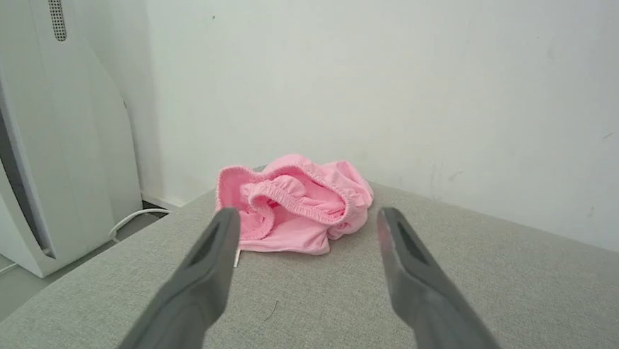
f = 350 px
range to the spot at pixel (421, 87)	25.2in.
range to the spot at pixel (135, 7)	35.5in.
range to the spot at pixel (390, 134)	27.4in.
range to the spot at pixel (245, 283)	12.4in.
